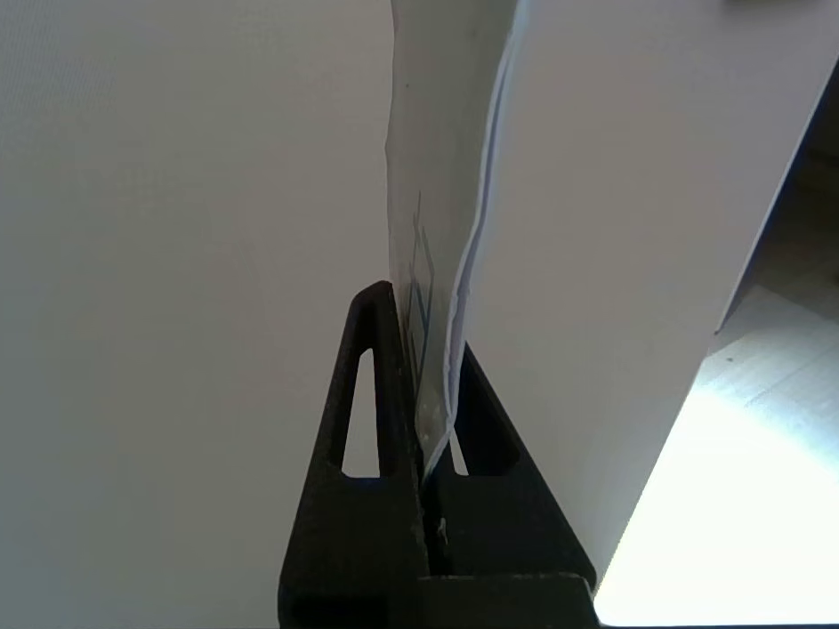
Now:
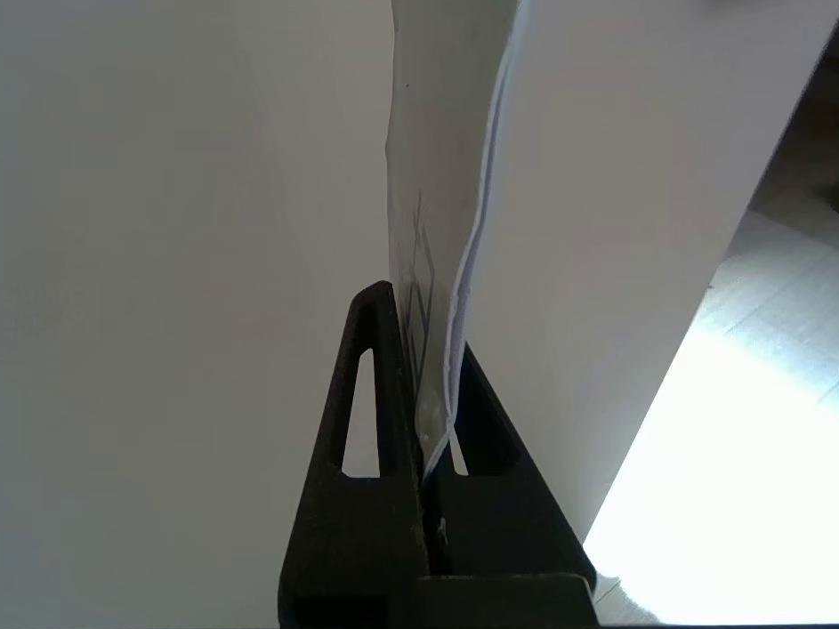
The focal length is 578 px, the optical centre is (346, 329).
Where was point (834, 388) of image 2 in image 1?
out of view
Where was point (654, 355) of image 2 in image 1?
[675, 374]
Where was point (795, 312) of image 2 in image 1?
[816, 390]
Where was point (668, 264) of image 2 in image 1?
[690, 272]
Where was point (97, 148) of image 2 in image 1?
[209, 73]
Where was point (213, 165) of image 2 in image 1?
[300, 104]
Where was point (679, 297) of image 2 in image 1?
[700, 311]
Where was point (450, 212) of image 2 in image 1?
on the gripper
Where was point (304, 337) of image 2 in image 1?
[353, 291]
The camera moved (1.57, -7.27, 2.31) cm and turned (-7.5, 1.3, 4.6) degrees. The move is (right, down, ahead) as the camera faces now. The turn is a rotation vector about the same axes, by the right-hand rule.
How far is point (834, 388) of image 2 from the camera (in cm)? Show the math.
Same point in image 1: out of view, so can't triangulate
Depth by eye ~ 106.1 cm
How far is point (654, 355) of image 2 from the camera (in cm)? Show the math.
Same point in image 1: (675, 374)
Lens distortion: small
Corrected for the turn = (675, 374) rotated by (7.5, -1.3, -4.6) degrees = (658, 272)
Shift in y = 272 - 355 = -83 px
Pixels from centre = 272 - 329 = -57 px
Depth = (focal length * move down - pixels from centre * move ahead) / shift = (578 * (-7.27) - (-57) * 2.31) / (-83) = (-4202.06 - (-131.67)) / (-83) = -4070.39 / (-83) = 49.0 cm
